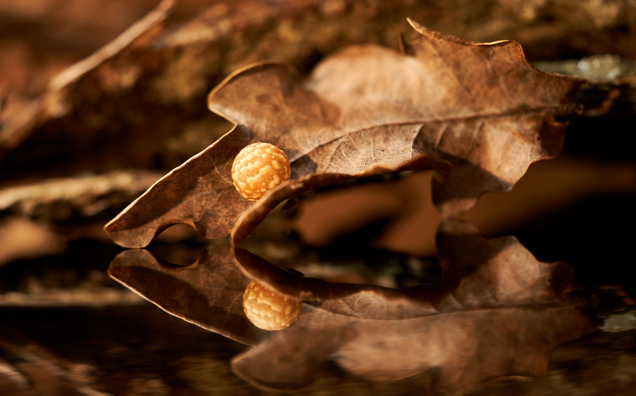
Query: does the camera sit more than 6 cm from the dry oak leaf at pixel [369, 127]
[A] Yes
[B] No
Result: A
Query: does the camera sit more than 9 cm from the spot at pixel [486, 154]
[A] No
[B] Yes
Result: B
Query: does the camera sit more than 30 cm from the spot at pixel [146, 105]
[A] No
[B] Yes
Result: A
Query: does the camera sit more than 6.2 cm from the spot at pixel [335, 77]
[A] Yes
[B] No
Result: A
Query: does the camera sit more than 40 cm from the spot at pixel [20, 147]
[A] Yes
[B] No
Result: B
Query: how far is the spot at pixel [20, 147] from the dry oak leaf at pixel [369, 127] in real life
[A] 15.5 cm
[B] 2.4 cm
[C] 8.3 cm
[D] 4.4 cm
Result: C
